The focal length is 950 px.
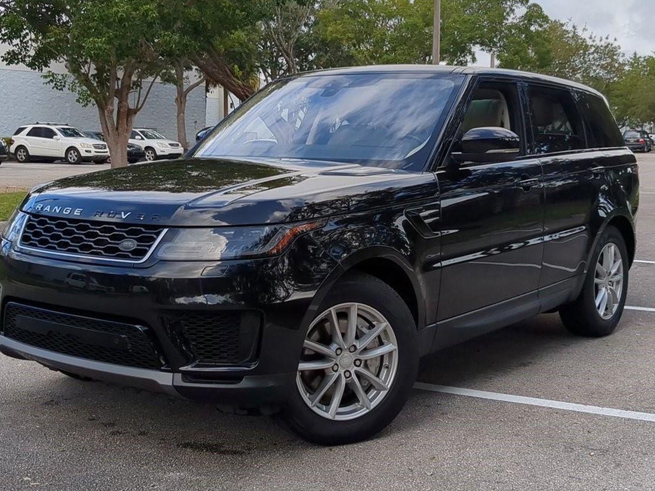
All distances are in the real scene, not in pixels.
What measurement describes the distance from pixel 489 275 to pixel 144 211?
208cm

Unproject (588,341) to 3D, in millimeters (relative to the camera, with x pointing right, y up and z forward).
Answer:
(1826, -670, 6662)

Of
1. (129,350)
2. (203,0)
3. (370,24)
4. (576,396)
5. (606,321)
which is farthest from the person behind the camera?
(370,24)

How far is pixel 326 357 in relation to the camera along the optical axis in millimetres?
4243

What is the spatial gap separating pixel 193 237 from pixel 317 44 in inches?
1641

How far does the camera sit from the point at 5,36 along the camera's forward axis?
18.4 metres

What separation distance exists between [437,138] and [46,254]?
2083 millimetres

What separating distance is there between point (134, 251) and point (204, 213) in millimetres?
335

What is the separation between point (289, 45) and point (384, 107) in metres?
33.1

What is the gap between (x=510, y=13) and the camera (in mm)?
50279

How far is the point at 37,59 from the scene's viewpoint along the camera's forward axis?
19079mm

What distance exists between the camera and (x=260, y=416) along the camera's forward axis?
4.70m

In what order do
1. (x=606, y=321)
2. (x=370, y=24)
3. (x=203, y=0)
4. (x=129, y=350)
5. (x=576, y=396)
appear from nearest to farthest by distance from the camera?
(x=129, y=350), (x=576, y=396), (x=606, y=321), (x=203, y=0), (x=370, y=24)

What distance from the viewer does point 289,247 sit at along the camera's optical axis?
3.95m

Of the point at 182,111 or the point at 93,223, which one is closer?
the point at 93,223

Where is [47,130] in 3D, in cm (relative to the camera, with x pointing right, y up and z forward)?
(-1124, 462, 3771)

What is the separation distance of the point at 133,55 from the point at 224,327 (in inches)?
617

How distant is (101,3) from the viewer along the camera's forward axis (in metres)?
17.4

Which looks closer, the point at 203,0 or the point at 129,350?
the point at 129,350

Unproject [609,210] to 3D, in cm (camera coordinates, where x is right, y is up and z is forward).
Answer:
(193, 24, 654)

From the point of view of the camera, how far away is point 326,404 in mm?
4319

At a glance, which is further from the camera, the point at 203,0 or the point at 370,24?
the point at 370,24

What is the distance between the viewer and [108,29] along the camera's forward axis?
16916 mm
